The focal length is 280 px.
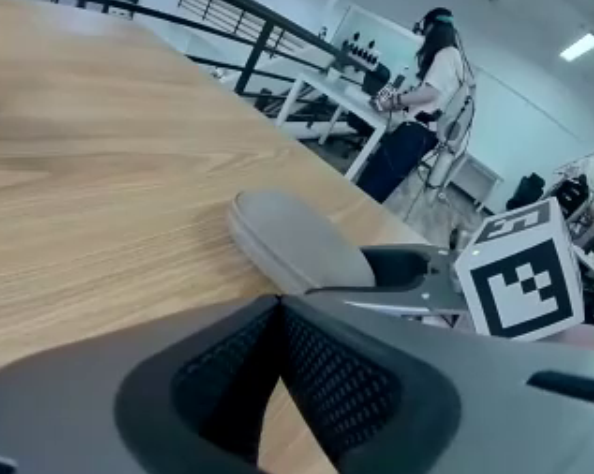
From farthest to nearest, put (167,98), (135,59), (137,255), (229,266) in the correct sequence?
(135,59)
(167,98)
(229,266)
(137,255)

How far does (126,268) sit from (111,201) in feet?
0.244

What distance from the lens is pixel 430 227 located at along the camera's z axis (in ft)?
9.730

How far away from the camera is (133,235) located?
0.220m

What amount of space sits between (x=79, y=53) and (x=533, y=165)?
606.2 cm

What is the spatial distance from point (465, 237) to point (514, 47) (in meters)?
5.791

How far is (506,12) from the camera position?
10.507 feet

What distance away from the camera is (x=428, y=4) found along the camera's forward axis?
362.6 cm

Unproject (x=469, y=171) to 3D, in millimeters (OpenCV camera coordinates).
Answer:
(3147, -1041, 4621)

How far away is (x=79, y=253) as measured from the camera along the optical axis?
0.593 ft

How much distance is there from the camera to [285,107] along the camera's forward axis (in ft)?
6.487

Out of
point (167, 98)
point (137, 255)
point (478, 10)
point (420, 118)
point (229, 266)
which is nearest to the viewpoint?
point (137, 255)

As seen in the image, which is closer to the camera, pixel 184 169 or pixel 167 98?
pixel 184 169

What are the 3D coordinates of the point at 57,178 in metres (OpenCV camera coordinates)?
(-0.217, -0.039, 0.205)

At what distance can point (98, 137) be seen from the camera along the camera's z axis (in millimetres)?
269

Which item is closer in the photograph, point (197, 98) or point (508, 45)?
point (197, 98)

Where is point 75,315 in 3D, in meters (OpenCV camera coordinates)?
(-0.136, 0.057, 0.155)

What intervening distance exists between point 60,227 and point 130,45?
0.626m

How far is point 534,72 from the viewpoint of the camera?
11.521 ft

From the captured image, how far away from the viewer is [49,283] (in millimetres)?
155

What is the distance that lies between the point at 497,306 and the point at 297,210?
0.621ft

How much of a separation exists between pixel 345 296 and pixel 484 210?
5.696 meters

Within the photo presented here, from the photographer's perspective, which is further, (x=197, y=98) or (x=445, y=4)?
(x=445, y=4)
